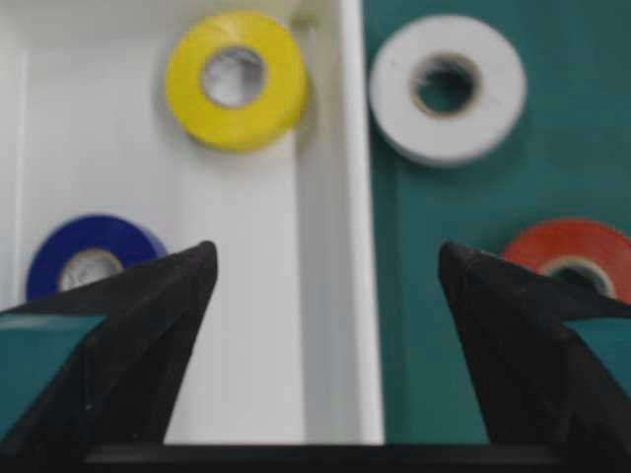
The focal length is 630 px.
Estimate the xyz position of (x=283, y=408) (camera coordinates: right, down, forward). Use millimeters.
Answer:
(-11, 90, 319)

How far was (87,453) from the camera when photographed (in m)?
0.10

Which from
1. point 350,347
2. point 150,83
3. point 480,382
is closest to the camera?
point 480,382

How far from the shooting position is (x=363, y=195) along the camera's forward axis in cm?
29.2

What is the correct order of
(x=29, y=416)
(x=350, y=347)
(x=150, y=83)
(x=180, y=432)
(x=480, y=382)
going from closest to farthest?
(x=29, y=416), (x=480, y=382), (x=350, y=347), (x=180, y=432), (x=150, y=83)

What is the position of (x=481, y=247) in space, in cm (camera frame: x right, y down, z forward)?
(9.0, 0.8, 32.0)

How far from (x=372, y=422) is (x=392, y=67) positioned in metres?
0.17

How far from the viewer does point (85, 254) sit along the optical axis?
1.075 ft

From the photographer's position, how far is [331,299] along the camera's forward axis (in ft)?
1.06

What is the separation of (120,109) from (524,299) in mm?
297

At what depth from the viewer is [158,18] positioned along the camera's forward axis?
0.35 meters

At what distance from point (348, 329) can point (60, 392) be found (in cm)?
21.2

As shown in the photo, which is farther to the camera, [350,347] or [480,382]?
[350,347]

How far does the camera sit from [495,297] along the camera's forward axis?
0.12 m

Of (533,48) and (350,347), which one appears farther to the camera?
(533,48)

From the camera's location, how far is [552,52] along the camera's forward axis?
0.33 meters

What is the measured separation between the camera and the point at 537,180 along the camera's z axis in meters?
0.32

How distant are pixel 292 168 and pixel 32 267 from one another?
14.7 cm

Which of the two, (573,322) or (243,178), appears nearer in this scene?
(573,322)

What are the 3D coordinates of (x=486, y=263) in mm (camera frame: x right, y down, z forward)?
(40, 7, 137)

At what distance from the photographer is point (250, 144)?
333 mm

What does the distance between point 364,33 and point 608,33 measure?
0.421 feet

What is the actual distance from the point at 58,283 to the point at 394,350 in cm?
17.7
